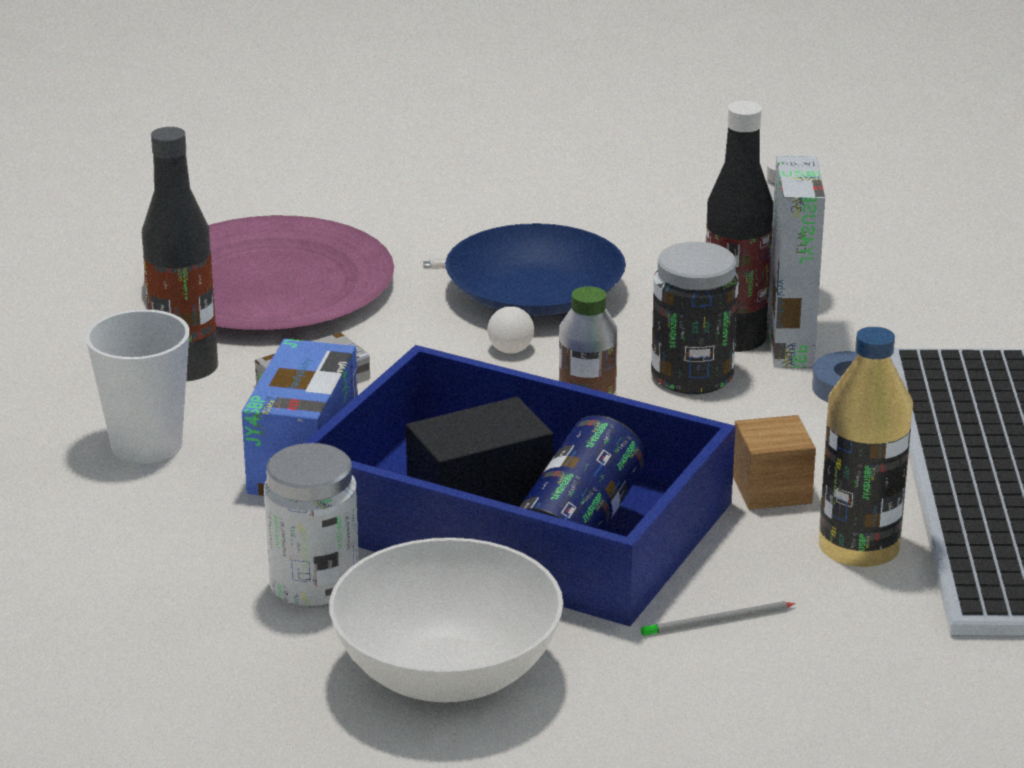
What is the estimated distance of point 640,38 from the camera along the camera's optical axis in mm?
3001

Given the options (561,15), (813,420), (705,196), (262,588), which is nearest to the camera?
(262,588)

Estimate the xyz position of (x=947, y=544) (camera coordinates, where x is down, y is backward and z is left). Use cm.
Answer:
(12.8, -203.3, -34.8)

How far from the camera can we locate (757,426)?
6.948 ft

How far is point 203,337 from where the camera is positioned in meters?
2.282

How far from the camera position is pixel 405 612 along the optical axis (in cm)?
195.1

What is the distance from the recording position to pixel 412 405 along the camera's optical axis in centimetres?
220.2

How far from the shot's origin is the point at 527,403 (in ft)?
7.085

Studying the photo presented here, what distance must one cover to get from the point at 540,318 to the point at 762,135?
1.588 feet

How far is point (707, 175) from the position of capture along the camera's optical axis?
8.766ft

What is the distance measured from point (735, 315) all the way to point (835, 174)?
0.471 metres

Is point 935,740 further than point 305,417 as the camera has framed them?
No

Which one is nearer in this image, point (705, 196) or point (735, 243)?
point (735, 243)

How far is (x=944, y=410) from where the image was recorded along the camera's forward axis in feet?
7.267

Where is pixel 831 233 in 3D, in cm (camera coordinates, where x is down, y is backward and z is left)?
(-15.1, -255.3, -32.1)

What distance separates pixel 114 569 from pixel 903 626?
0.625m

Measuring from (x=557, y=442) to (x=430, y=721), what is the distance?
14.76 inches
